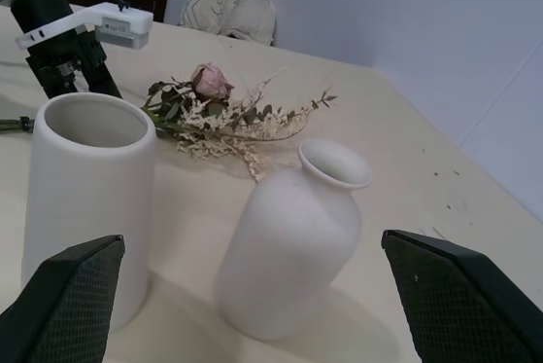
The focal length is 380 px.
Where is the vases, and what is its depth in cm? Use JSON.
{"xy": [88, 202], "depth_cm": 18.5}
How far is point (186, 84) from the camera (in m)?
0.415
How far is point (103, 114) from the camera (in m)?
0.209
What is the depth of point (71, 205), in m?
0.185
